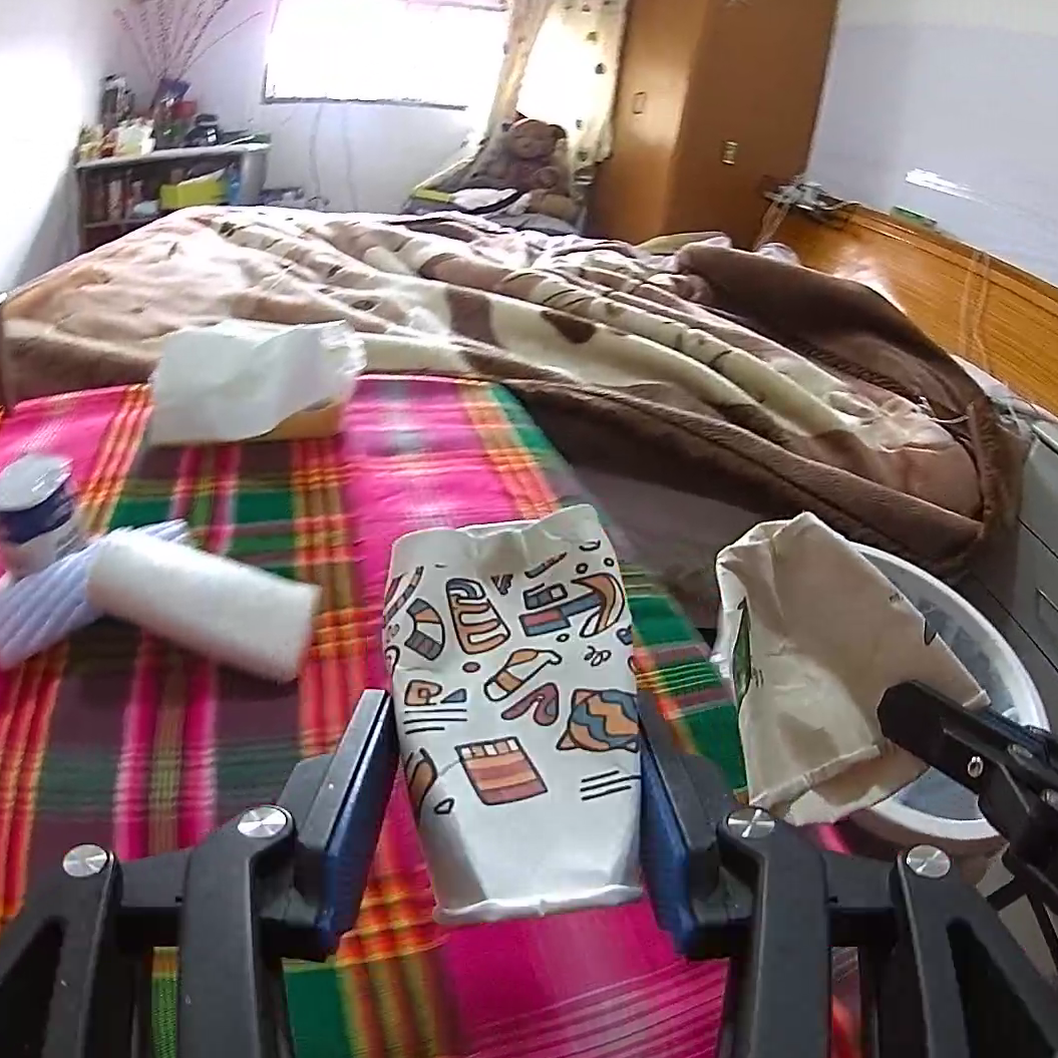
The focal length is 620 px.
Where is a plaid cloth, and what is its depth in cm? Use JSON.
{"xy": [10, 808], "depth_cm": 16.2}
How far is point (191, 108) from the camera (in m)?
1.858
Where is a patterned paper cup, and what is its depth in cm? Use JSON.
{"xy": [512, 719], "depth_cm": 10.4}
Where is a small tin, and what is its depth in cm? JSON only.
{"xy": [29, 512], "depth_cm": 21.7}
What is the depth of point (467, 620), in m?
0.118
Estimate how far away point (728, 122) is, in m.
1.676
